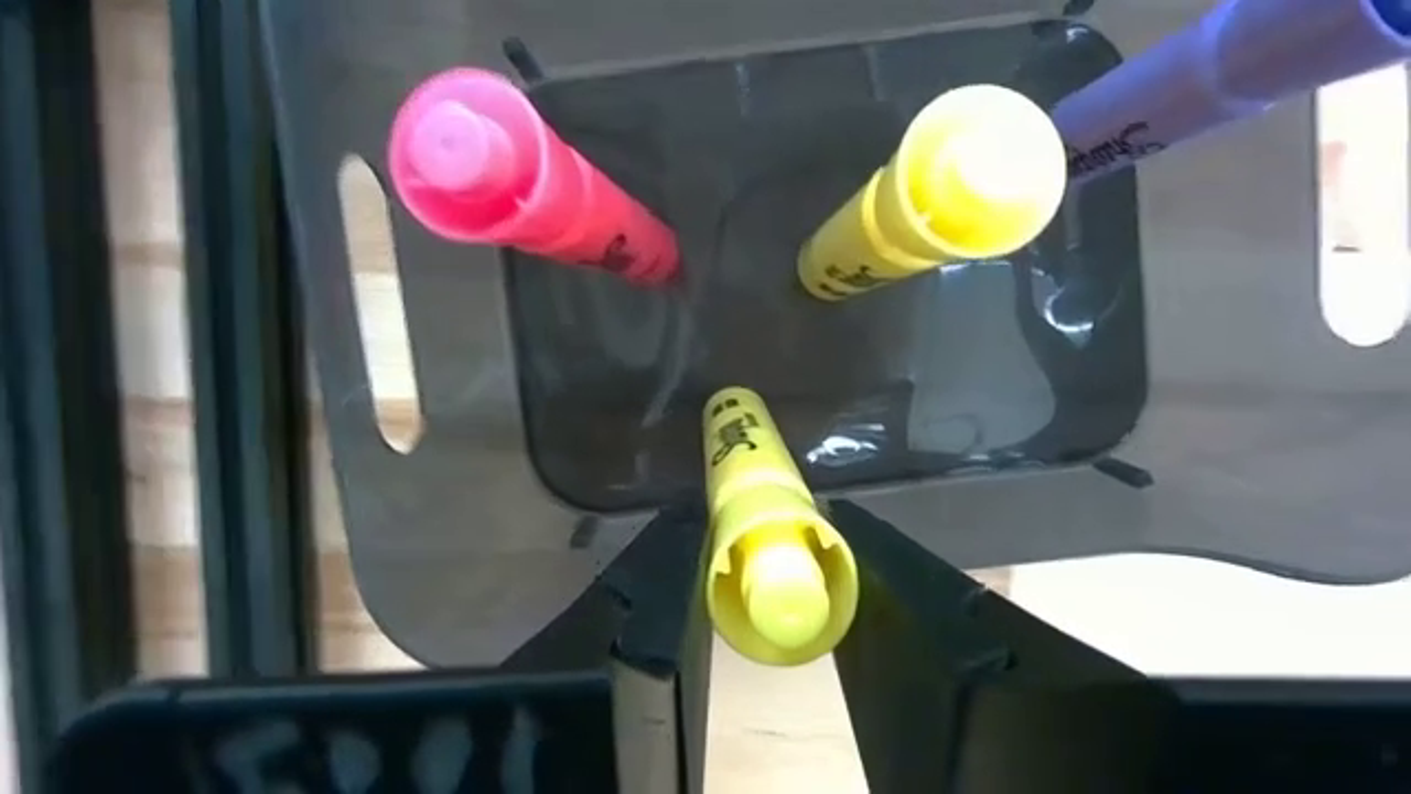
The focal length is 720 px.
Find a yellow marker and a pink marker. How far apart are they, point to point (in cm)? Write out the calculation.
Yellow marker: pixel (957, 201), depth ≈ 7.6 cm
Pink marker: pixel (497, 184), depth ≈ 7.7 cm
Difference in the image plane ≈ 5.0 cm
Depth difference = 7.7 - 7.6 = 0.1 cm
Distance = √(difference in the image plane² + depth difference²) = √(5.0² + 0.1²) = 5.0 cm
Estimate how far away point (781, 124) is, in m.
0.193
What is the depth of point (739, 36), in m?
0.191
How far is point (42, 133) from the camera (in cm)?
18.0
